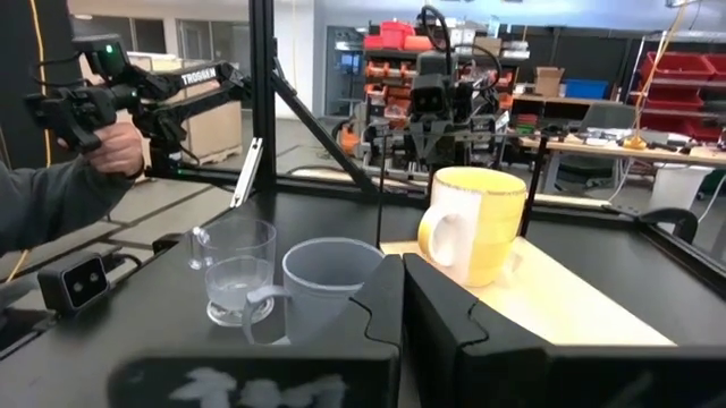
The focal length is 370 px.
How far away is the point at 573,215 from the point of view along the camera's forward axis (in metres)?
0.685

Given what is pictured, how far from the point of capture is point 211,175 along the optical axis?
0.789 meters

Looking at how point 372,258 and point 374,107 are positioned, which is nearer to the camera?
point 372,258

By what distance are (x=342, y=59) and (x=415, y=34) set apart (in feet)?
7.697

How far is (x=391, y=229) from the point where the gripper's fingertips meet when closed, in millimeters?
488

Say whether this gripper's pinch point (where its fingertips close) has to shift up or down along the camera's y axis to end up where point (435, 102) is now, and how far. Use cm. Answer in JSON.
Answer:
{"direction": "up", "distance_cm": 16.7}

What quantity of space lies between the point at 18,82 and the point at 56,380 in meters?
2.361

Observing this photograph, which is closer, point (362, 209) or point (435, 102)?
point (435, 102)

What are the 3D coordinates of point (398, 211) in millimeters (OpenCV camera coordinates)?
(61, 13, 675)

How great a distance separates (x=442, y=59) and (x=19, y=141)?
2.386 metres

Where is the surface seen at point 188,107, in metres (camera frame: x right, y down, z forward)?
(-0.375, -0.207, 0.767)

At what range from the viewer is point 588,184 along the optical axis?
9.743ft

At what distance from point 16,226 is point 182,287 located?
1.028ft

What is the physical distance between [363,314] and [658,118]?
4515 mm

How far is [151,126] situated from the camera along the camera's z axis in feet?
2.433

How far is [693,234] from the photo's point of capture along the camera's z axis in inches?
25.02

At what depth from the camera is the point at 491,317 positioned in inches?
2.59

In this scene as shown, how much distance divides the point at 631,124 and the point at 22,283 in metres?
3.504

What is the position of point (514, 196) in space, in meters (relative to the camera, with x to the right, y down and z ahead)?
(0.132, -0.007, 0.323)

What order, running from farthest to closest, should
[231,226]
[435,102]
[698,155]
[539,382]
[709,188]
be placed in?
[709,188], [698,155], [435,102], [231,226], [539,382]

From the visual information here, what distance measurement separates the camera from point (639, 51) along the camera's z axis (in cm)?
373.1

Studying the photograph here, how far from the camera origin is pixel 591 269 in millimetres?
503

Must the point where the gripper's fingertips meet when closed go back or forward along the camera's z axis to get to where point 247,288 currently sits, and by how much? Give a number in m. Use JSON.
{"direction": "forward", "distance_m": 0.245}

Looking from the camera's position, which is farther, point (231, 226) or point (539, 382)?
point (231, 226)

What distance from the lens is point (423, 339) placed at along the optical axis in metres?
0.078

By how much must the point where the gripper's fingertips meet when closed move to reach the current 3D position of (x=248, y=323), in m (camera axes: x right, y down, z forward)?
(-0.103, 0.075, 0.177)

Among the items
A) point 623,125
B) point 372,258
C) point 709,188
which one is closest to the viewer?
point 372,258
